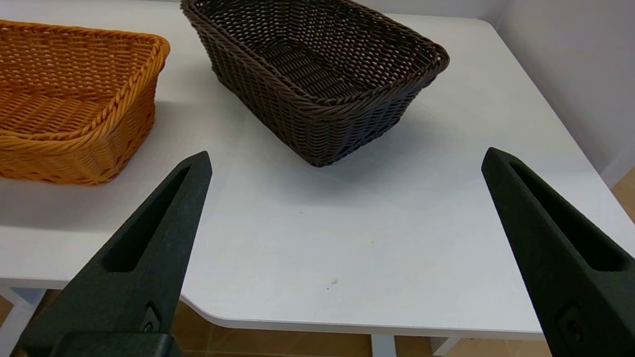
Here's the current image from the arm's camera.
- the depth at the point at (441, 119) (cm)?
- 44.6 cm.
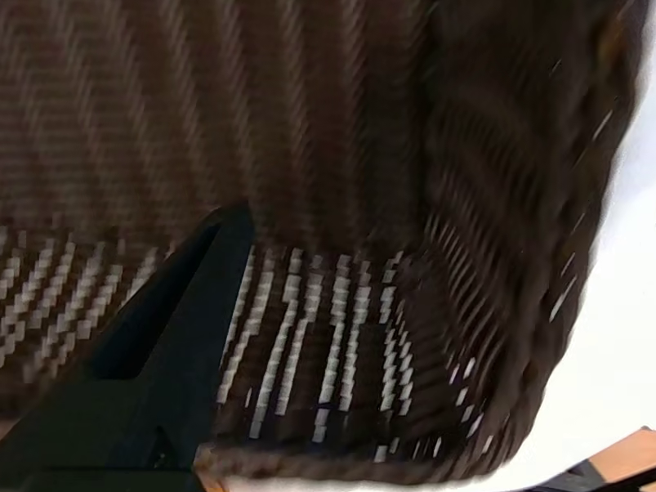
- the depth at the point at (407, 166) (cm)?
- 21.7 cm.
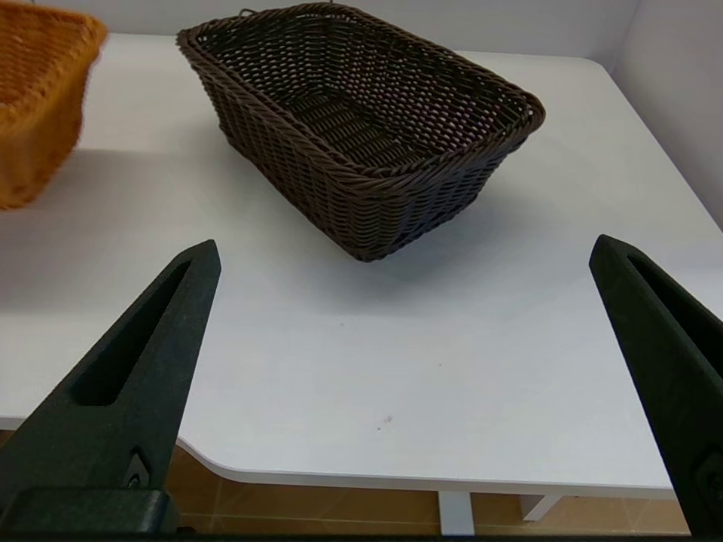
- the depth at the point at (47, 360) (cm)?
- 29.9 cm.
